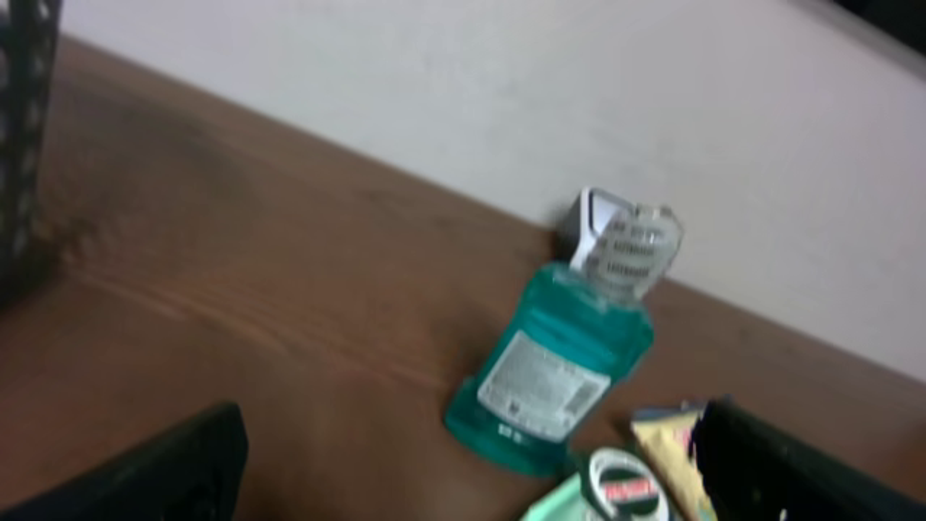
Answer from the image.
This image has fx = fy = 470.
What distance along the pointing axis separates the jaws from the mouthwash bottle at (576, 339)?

13.2 cm

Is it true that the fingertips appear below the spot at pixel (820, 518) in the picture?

no

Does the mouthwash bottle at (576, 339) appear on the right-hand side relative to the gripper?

yes

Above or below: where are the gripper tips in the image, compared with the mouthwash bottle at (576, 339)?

below

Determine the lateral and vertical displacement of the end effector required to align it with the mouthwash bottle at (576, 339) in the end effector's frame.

right by 5.8 cm, down by 7.3 cm

